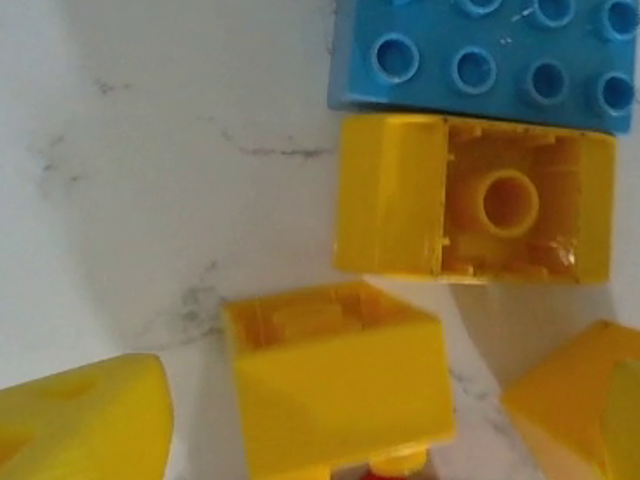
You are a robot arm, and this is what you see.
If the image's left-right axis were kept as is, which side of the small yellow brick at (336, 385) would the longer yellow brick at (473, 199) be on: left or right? Right
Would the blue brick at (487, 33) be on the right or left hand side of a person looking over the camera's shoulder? Right
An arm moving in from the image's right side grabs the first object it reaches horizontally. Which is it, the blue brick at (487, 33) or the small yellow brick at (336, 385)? The blue brick
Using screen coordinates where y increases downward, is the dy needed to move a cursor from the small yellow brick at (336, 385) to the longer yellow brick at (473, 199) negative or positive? Negative
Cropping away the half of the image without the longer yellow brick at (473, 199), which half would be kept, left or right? Right
